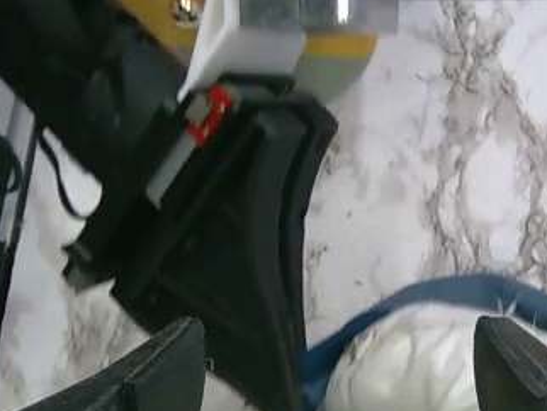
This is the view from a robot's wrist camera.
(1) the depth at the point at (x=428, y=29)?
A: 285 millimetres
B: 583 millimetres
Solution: B
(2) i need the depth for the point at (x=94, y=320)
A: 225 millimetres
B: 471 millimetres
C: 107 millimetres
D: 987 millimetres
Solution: B
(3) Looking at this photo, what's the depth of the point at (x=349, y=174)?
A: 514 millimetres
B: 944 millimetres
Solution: A
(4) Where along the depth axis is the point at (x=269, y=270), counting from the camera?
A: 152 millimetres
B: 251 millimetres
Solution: B
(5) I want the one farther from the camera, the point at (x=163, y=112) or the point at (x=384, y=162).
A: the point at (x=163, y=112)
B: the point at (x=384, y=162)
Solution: B
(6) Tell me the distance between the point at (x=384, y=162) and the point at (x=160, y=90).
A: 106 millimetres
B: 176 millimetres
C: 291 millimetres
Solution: C
